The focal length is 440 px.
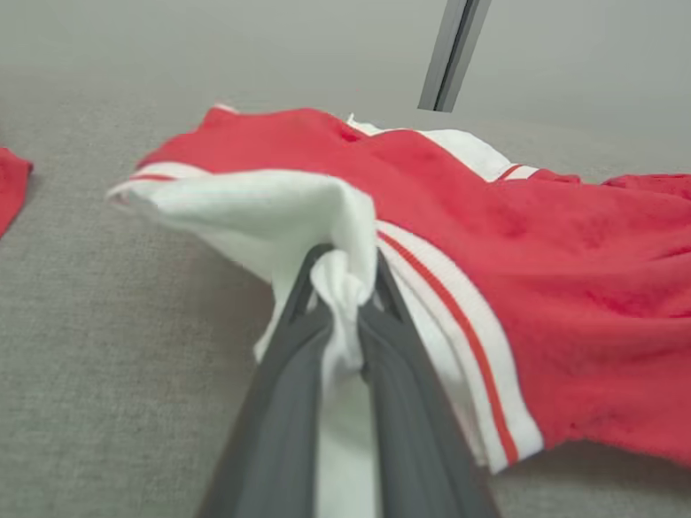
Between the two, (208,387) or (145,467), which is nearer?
(145,467)

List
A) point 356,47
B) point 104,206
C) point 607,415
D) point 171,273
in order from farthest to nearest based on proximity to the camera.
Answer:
1. point 356,47
2. point 104,206
3. point 171,273
4. point 607,415

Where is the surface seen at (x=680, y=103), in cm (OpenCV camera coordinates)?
(60.6, -28.1, 74.2)

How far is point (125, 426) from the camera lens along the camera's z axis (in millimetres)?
151

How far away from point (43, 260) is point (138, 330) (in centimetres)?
6.1

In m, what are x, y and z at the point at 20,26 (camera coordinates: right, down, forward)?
(-0.468, -0.335, 0.597)

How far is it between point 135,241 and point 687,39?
877 millimetres

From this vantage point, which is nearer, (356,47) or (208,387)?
(208,387)

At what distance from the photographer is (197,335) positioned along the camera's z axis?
7.01 inches

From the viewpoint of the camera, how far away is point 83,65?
25.10 inches

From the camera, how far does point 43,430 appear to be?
0.479 feet

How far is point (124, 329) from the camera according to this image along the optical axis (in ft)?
0.575

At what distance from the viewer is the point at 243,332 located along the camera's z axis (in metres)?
0.182

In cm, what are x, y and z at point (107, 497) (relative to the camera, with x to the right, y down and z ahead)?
(-7.2, 7.2, 13.6)

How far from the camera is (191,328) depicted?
18.0cm

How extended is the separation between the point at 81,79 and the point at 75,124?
100 millimetres

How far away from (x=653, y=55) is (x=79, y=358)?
0.885m

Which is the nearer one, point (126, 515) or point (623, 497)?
point (126, 515)

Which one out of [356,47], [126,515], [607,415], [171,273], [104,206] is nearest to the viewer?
[126,515]

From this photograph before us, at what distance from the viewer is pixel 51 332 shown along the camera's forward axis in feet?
0.558

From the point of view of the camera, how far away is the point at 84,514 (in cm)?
13.3

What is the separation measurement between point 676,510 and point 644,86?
792 millimetres

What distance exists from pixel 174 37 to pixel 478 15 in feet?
1.503
